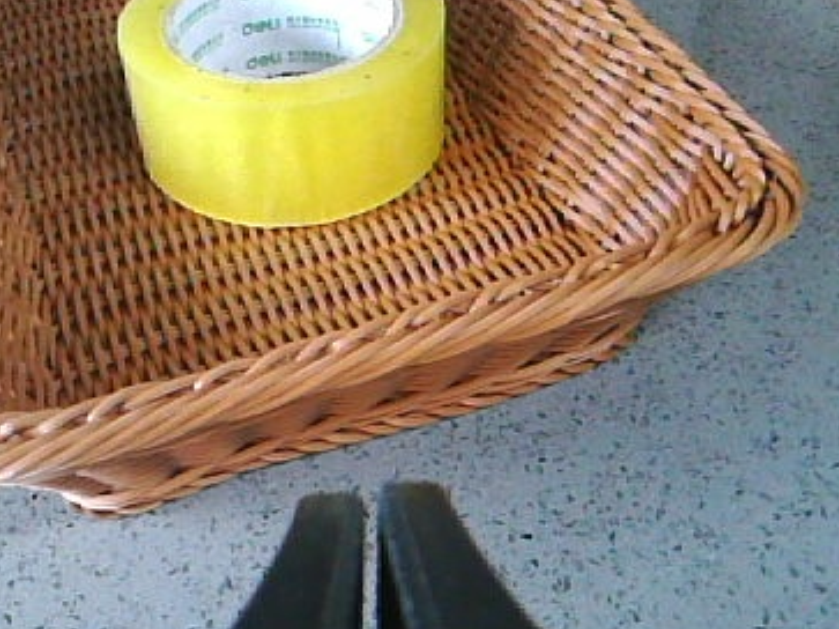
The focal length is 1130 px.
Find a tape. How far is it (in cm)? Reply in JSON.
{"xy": [264, 139], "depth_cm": 35.4}
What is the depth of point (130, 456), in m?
0.26
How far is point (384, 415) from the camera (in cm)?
31.5
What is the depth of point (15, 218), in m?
0.38
